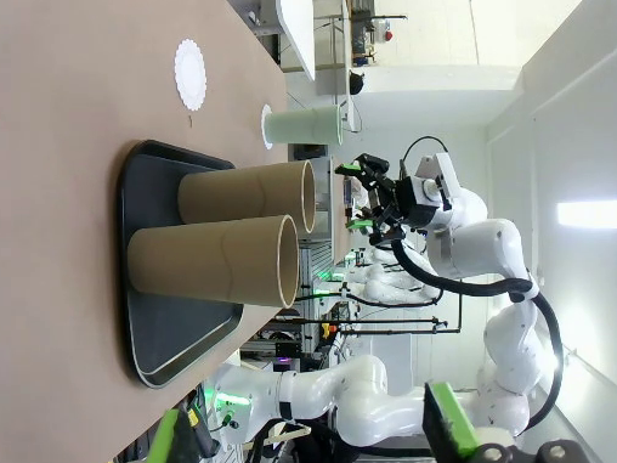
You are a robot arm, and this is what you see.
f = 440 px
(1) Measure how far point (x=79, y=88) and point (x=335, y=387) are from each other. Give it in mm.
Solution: 809 mm
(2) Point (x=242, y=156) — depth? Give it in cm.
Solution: 77.2 cm
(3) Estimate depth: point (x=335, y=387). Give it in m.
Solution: 0.936 m
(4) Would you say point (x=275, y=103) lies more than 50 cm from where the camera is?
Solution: yep
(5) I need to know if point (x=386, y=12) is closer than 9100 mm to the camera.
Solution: yep
